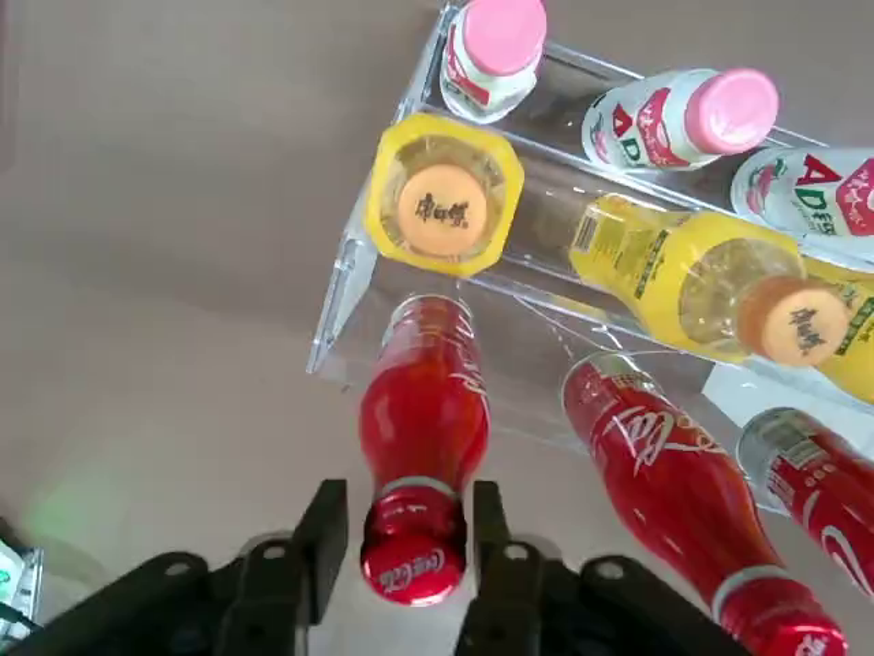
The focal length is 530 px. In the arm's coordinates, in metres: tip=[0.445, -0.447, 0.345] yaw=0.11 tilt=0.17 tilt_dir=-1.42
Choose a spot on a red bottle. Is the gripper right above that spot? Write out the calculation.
Red bottle: at (425, 397)
Where the gripper would land: (411, 507)
Error right in the picture ≈ 0.003 m
Error up in the picture ≈ 0.022 m
Picture right, in the arm's axes = (cos(yaw), sin(yaw)) = (cos(0.11), sin(0.11)) = (0.994, 0.110)
Picture up, in the arm's axes = (-sin(yaw), cos(yaw)) = (-0.110, 0.994)
Move = error right × picture right + error up × picture up = 0.003 × (0.994, 0.110) + 0.022 × (-0.110, 0.994) = (0.001, 0.022) m
New position = tip + move = (0.445, -0.447) + (0.001, 0.022) = (0.446, -0.425) m
Distance to move = √(0.001² + 0.022²) = 0.022 m
Lined up (within 0.02 m)? 0.022 ≥ 0.02, so no
